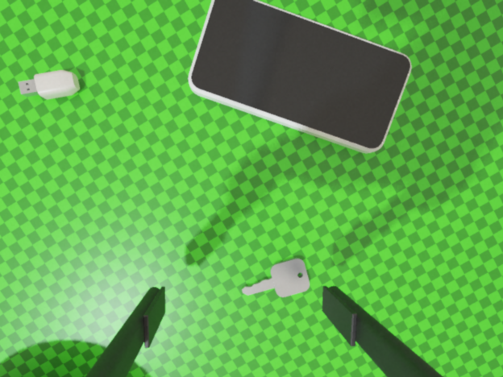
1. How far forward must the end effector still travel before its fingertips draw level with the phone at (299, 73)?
3.1 cm forward.
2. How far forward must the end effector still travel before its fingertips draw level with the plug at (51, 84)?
2.9 cm forward.
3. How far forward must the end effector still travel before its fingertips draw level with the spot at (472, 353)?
3.2 cm forward.
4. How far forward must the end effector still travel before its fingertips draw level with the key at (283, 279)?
3.1 cm forward.
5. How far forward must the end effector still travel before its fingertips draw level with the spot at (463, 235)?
3.5 cm forward.
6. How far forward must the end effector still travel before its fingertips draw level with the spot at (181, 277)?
3.5 cm forward.
